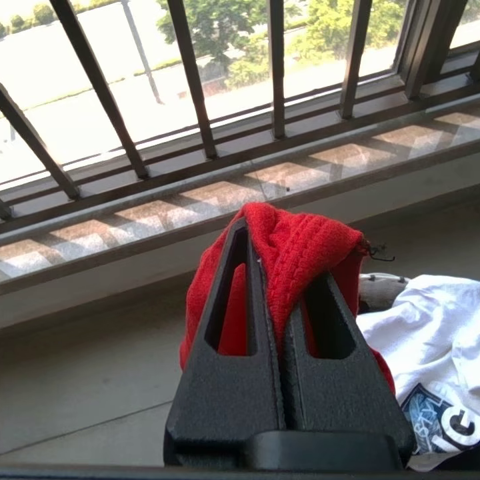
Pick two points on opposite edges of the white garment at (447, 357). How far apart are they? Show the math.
Physical size ~ 22.0 cm
Edges: (418, 277), (479, 444)
Apparent size = sqrt((479 - 418)**2 + (444 - 277)**2) = 178 px
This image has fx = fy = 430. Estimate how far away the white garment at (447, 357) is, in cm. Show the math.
Distance from the camera = focal length * physical size / apparent size = 430 * 22.0 / 178 = 53.1 cm
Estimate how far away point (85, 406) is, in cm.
92.7
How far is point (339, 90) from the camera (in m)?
0.769
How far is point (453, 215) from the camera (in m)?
1.009
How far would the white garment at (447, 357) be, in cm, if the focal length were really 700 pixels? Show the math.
Distance from the camera = focal length * physical size / apparent size = 700 * 22.0 / 178 = 86.5 cm
